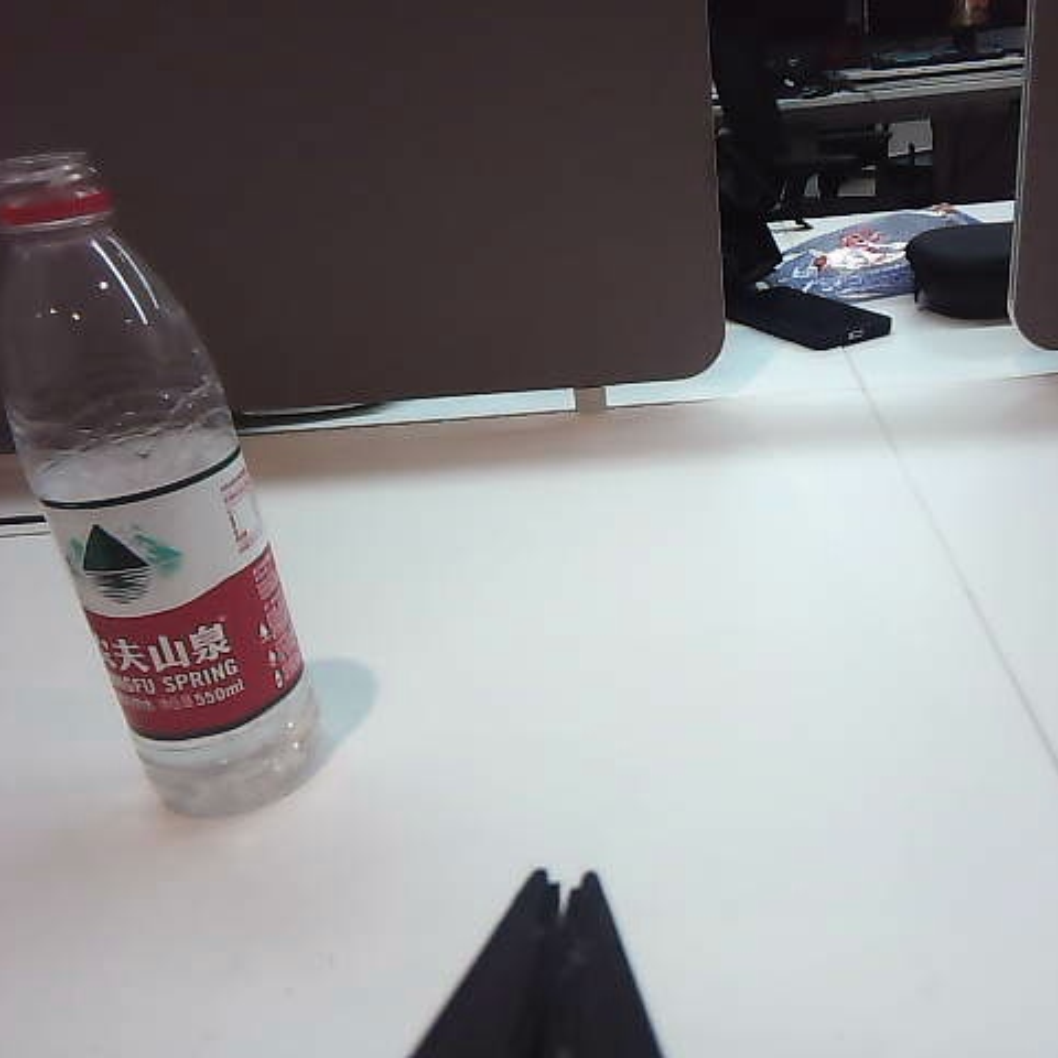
The bottle @ (113, 395) — how long is it?
=> 8.9 in
How far does the camera sit from the bottle @ (113, 395)?
=> 12.0 in
